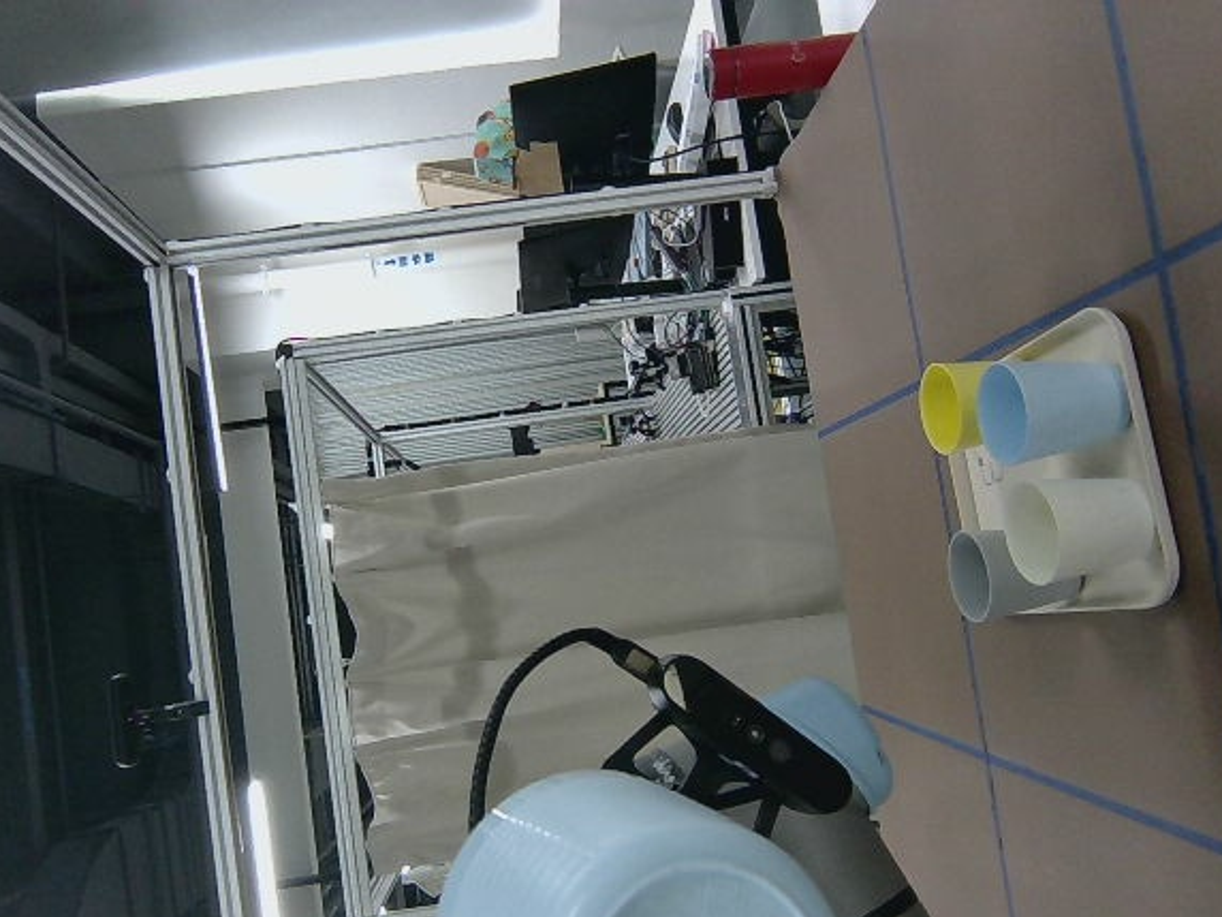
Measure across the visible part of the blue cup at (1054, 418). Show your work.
Real size ≈ 6.6 cm
Opposite edges: (1054, 362), (1054, 454)
Apparent size = 454 − 362 = 92 px
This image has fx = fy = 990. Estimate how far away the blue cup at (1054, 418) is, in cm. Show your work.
Distance from the camera = focal length × real size / apparent size = 990 × 6.6 / 92 = 71.0 cm
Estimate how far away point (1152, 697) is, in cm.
72.4
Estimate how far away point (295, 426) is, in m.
2.063
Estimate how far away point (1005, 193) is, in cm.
83.6
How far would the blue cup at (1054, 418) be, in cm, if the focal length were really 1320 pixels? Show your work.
Distance from the camera = focal length × real size / apparent size = 1320 × 6.6 / 92 = 94.7 cm
